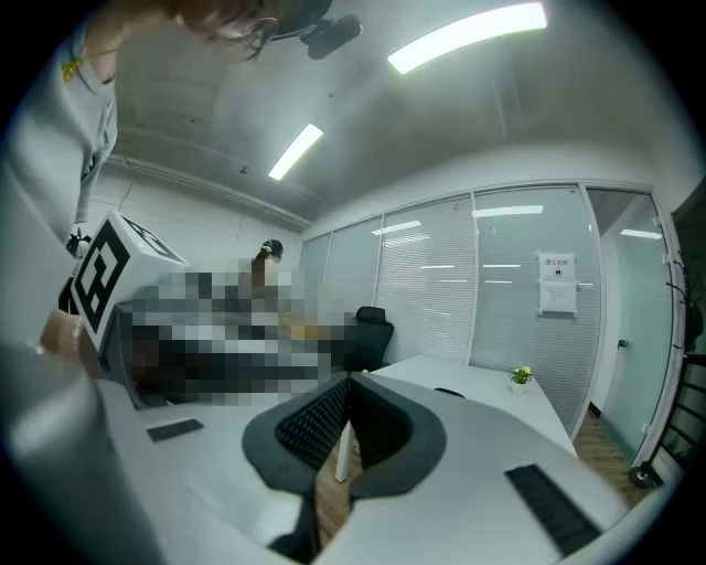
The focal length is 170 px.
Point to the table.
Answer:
(498, 396)

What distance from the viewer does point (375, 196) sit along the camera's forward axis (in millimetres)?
2204

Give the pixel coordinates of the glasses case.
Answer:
[450,392]

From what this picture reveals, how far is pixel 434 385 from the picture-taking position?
0.792 m

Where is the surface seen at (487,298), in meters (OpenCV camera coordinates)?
(1.095, 0.097, 1.152)

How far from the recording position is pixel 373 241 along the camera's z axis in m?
2.111

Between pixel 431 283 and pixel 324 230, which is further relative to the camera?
pixel 324 230

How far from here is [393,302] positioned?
1.777 meters

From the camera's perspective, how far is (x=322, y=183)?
282.2cm

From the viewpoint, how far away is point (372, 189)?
2.271 metres

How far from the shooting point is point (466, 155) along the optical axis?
1358mm

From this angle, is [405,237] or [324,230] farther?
[324,230]

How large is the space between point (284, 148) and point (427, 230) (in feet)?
7.869

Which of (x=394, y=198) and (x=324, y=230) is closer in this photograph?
(x=394, y=198)

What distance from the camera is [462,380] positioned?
33.84 inches

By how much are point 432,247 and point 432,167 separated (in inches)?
41.72

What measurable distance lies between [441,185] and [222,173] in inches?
146.35

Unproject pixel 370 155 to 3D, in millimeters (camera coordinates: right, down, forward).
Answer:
(252, -2021, 2157)

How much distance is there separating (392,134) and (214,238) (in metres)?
3.286
